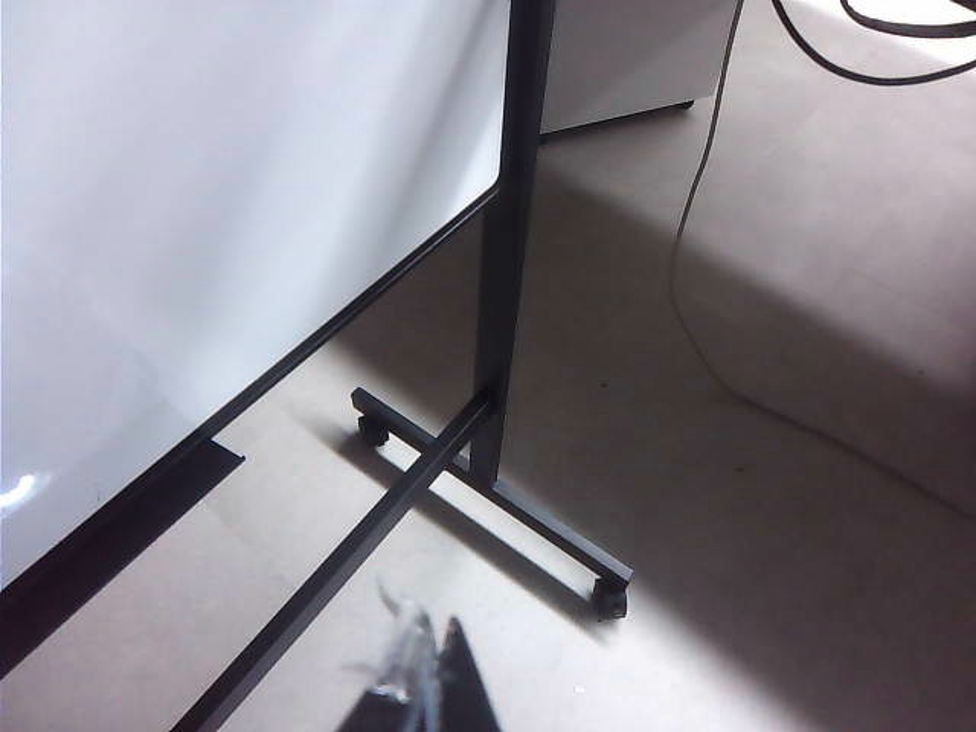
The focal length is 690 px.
With respect to the fingers, the whiteboard seen at (221,163) is located on the left.
Projected onto the approach axis, the distance from the fingertips to the whiteboard seen at (221,163) comes to 10.7 inches.
